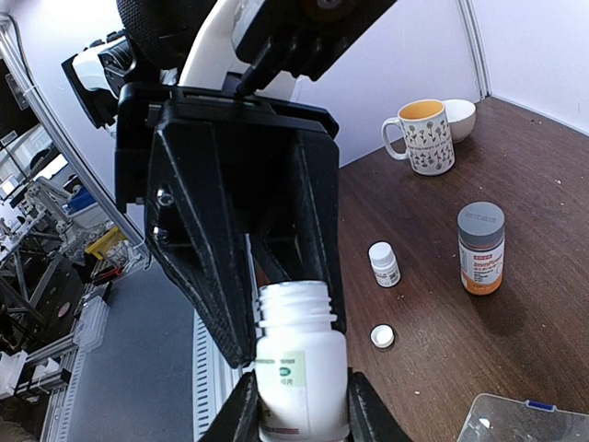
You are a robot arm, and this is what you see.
Compute the depth of the surface at (122,148) in camera coordinates. In cm, please. That's 10.6 centimeters.
I want to know how far the patterned mug at (424,136) is from the camera. In cm, please. I'd estimate 48.7 centimeters.
Would you say the grey-capped labelled bottle at (481,248) sits under 10 centimeters away from the camera? No
Estimate how far from the lens the surface at (282,36) is. In cm, please. 8.2 centimeters, roughly.
For the log: distance between the patterned mug at (424,136) and the grey-capped labelled bottle at (481,248)? In cm, please. My estimate is 27.0 centimeters.
Let me check the distance from the surface at (372,203) to the surface at (425,230). In cm, please. 12.8 centimeters
Say the depth of the surface at (306,50). In cm, please. It's about 8.8 centimeters away.
